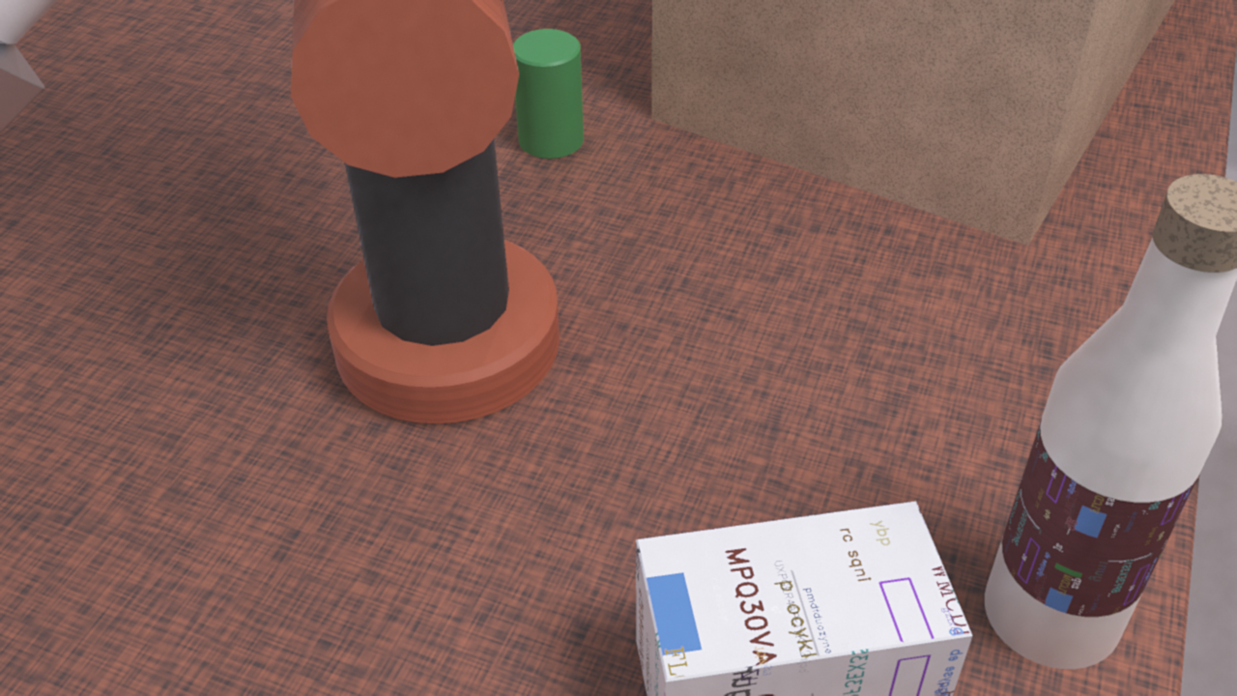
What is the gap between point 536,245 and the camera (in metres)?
0.755

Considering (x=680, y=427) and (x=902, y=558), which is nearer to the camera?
(x=902, y=558)

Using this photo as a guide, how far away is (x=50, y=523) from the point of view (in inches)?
24.01

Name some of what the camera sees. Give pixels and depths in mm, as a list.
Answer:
- box (800, 609): 480 mm

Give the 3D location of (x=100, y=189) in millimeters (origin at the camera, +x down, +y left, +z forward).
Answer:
(-100, 329, 800)

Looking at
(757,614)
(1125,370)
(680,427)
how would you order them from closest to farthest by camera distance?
(1125,370), (757,614), (680,427)

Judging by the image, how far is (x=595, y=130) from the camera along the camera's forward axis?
0.839m

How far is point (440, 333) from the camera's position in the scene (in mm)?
639

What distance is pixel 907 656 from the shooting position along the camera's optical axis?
1.558 ft

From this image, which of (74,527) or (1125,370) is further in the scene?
(74,527)

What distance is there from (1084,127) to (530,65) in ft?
1.122

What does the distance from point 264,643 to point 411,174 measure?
0.715 feet

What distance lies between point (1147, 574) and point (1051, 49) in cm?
29.5

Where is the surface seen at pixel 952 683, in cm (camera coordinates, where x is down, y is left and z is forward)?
(13.2, -13.1, 49.5)

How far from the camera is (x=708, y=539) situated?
50.4 centimetres

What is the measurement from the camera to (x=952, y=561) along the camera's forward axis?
587 millimetres

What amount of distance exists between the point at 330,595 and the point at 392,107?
0.223 m

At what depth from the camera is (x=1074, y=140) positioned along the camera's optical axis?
754mm
